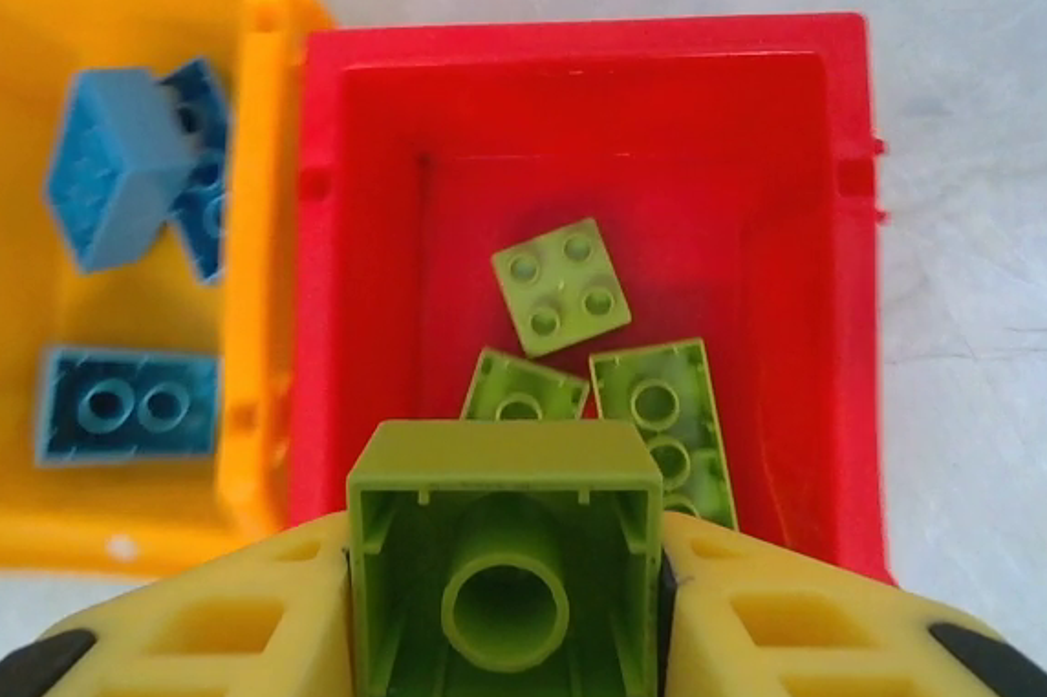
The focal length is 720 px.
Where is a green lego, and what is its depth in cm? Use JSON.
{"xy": [506, 560], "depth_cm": 7.0}
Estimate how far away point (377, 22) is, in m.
0.239
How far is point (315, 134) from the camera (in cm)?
15.6
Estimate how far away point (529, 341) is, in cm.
20.2
